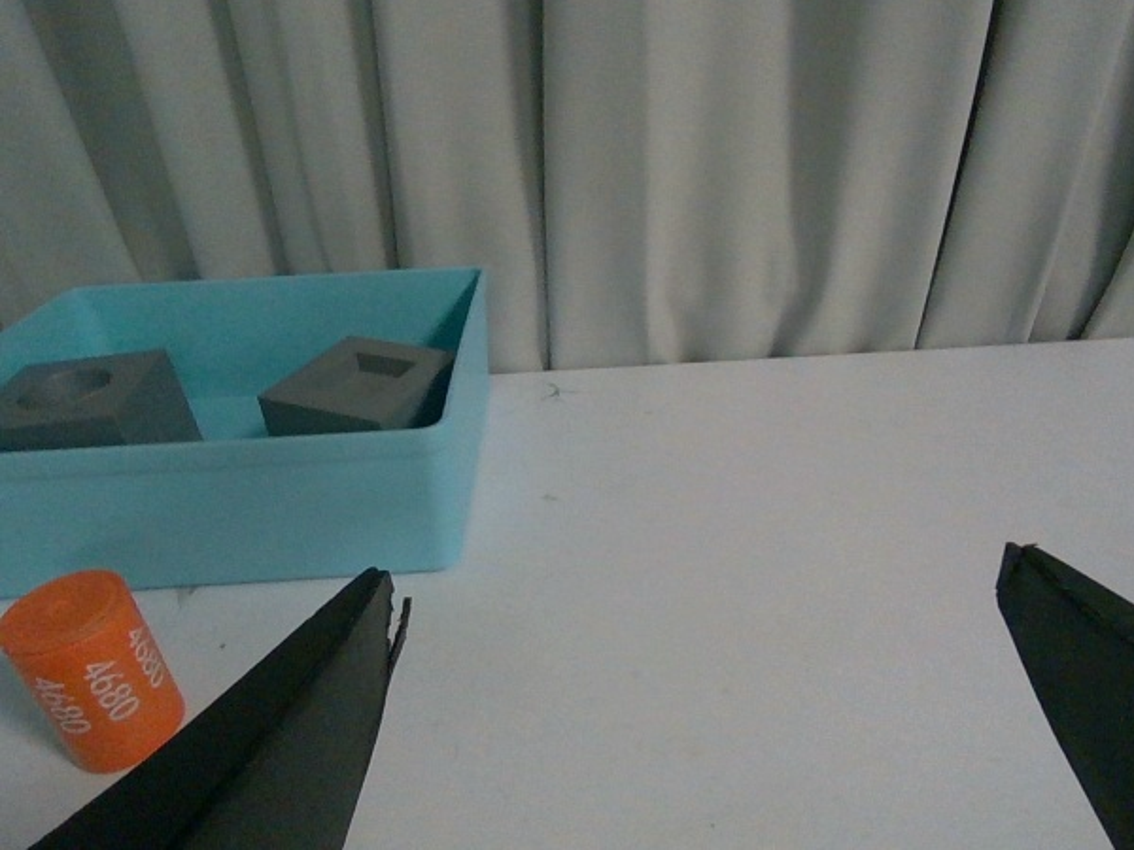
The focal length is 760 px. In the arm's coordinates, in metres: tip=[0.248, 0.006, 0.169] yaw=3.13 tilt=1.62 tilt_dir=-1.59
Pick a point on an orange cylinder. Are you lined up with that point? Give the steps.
Orange cylinder: at (93, 669)
Where the gripper would land, going straight down: below the image
Gap right in the image ≈ -0.226 m
Gap up in the image ≈ 0.144 m
Image right, in the arm's axes = (cos(yaw), sin(yaw)) = (cos(3.13), sin(3.13)) = (-1.000, 0.012)
Image up, in the arm's axes = (-sin(yaw), cos(yaw)) = (-0.012, -1.000)
Move = gap right × image right + gap up × image up = -0.226 × (-1.000, 0.012) + 0.144 × (-0.012, -1.000) = (0.224, -0.147) m
New position = tip + move = (0.248, 0.006) + (0.224, -0.147) = (0.472, -0.141) m
Length of the move = √(0.224² + (-0.147)²) = 0.268 m
Lined up (within 0.02 m)? 0.268 ≥ 0.02, so no
